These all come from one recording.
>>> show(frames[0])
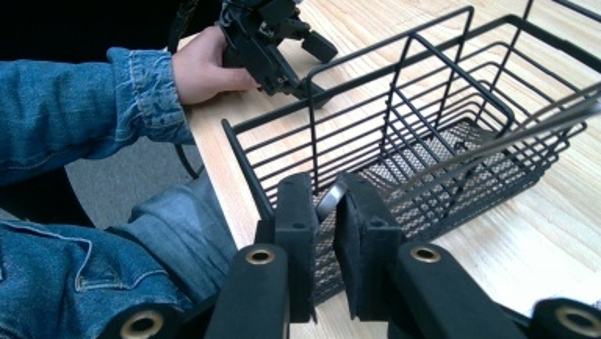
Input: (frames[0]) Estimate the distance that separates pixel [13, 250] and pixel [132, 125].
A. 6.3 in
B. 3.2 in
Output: A
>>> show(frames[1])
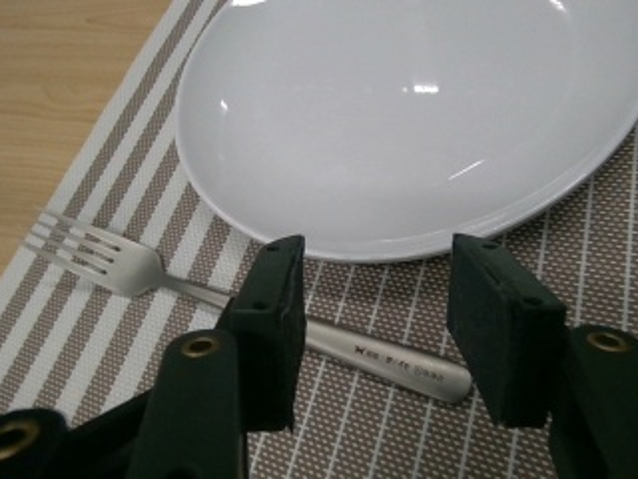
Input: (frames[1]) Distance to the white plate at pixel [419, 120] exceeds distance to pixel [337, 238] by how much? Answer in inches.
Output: 1.0 in
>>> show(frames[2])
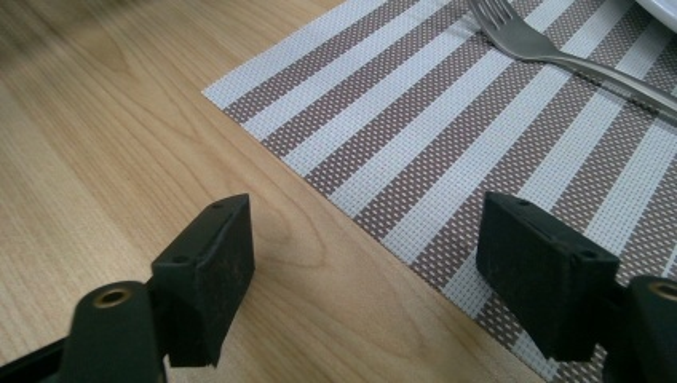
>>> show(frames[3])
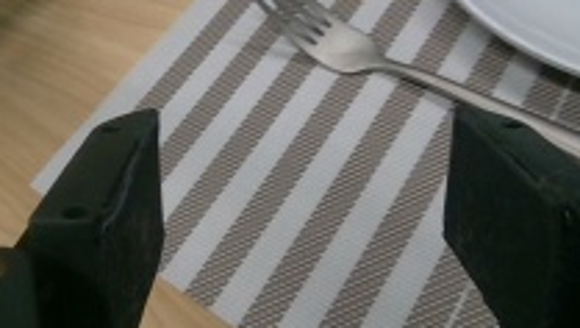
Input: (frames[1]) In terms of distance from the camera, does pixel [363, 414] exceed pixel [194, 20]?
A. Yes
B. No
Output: B
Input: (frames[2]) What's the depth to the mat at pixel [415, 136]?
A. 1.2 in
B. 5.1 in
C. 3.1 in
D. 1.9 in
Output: B
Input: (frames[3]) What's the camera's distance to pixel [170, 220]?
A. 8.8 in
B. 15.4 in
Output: A
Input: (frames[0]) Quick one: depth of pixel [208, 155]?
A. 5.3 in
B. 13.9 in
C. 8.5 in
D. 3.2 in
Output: B
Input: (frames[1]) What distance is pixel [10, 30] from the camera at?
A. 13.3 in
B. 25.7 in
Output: A
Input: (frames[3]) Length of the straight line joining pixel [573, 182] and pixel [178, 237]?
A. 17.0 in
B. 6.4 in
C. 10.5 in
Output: B
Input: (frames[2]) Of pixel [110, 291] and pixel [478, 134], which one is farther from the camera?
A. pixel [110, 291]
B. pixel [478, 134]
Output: B
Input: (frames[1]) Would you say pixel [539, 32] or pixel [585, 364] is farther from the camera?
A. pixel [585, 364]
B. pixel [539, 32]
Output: B
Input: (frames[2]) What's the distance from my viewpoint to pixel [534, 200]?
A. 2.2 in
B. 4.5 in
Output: B
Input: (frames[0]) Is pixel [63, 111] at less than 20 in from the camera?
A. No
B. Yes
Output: B
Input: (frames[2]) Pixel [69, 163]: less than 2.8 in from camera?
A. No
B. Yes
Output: A
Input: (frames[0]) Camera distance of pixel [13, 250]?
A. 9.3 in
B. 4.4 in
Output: A
